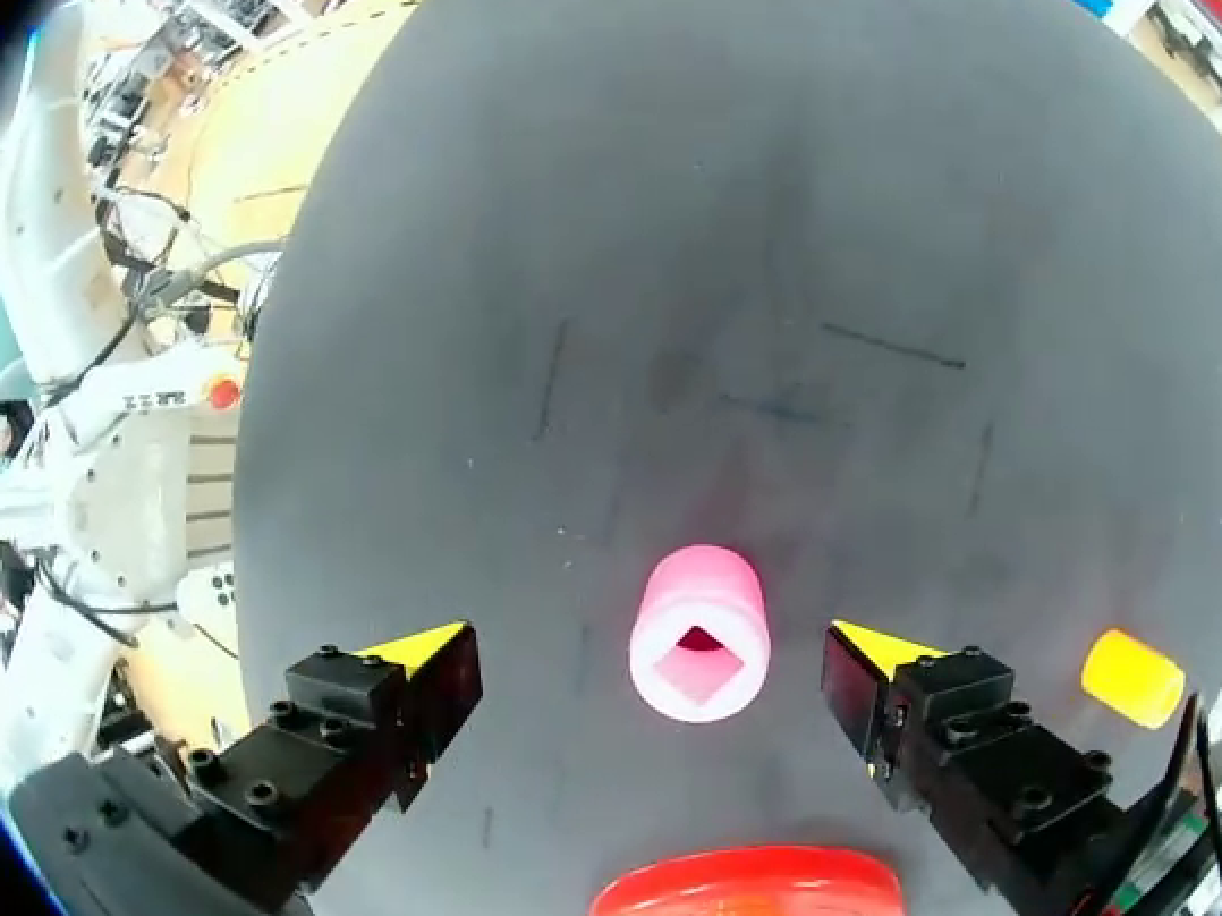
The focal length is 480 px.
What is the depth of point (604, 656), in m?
0.162
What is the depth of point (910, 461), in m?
0.147
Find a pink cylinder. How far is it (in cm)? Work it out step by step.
Pixel: (722, 601)
Edge pixels: (633, 633), (767, 633)
Size in the image = 767 - 633 = 134 px
Real size ~ 3.3 cm
Depth = focal length * real size / size in the image = 480 * 3.3 / 134 = 11.8 cm
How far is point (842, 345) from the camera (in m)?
0.148
